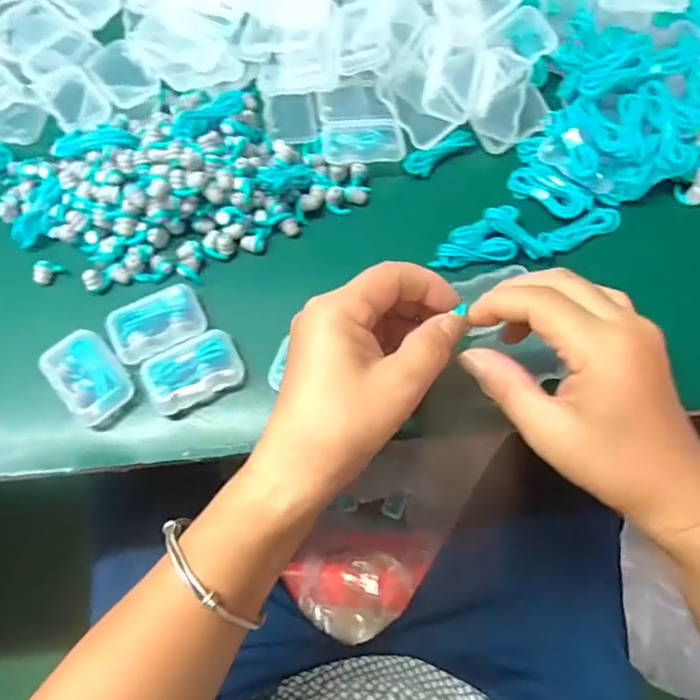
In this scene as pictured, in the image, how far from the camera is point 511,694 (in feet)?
1.330

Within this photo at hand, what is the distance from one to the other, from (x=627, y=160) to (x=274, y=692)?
419mm

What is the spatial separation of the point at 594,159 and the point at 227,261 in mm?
242

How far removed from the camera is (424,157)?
0.380 metres

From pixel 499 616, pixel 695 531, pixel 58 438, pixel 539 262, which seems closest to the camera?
pixel 695 531

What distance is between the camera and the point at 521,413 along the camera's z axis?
25.0 cm

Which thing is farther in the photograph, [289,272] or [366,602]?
[366,602]

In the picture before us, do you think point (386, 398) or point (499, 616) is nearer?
point (386, 398)

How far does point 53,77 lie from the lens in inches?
15.84

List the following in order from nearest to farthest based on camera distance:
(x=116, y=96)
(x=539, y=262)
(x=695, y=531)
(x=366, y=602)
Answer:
(x=695, y=531), (x=539, y=262), (x=116, y=96), (x=366, y=602)

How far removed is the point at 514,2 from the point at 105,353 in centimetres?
36.2

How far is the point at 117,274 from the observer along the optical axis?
0.353 m

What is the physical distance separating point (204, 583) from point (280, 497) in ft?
0.153

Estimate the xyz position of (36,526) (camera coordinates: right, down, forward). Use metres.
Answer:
(-0.607, 0.342, 1.084)

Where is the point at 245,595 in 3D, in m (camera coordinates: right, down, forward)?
(-0.045, 0.105, 0.240)

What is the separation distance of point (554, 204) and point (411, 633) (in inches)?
13.57

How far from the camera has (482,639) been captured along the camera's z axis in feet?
1.424

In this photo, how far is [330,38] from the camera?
0.372 metres

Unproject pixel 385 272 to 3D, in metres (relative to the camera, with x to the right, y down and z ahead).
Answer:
(0.016, -0.035, 0.255)

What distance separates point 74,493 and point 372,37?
1.079 meters

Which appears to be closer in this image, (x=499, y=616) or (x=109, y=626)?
(x=109, y=626)

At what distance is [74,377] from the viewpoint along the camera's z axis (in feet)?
1.078

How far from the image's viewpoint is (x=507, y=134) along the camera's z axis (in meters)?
0.387
